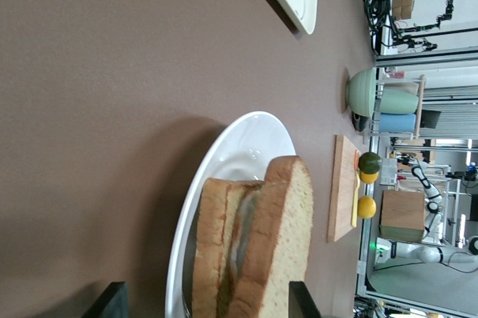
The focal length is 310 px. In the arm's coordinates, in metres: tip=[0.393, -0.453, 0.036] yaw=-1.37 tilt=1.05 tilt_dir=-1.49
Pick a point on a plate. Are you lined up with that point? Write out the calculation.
Plate: pixel (241, 140)
Spot straight below the gripper: (151, 271)
Error right in the image: about 0.081 m
Error up in the image: about 0.072 m
Image right, in the arm's axes = (cos(yaw), sin(yaw)) = (cos(-1.37), sin(-1.37)) = (0.199, -0.980)
Image up, in the arm's axes = (-sin(yaw), cos(yaw)) = (0.980, 0.199)
Move = error right * image right + error up * image up = 0.081 * (0.199, -0.980) + 0.072 * (0.980, 0.199) = (0.087, -0.065) m
Target = tip + move = (0.393, -0.453) + (0.087, -0.065) = (0.480, -0.518) m
Distance to move = sqrt(0.087^2 + (-0.065)^2) = 0.109 m
Lined up (within 0.02 m)? 0.109 >= 0.02, so no
